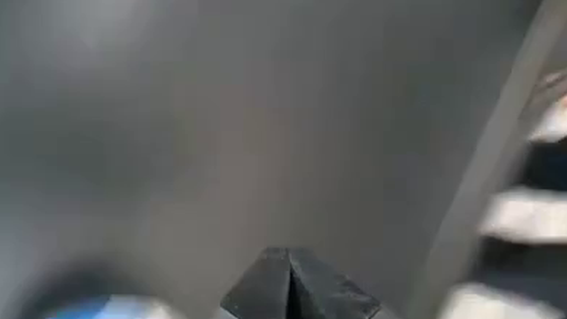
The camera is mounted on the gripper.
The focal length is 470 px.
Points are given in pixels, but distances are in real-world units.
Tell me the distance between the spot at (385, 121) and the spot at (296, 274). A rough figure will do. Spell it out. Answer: Sixteen centimetres
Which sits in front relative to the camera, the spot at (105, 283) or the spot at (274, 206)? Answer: The spot at (105, 283)
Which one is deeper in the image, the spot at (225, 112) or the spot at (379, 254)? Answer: The spot at (379, 254)
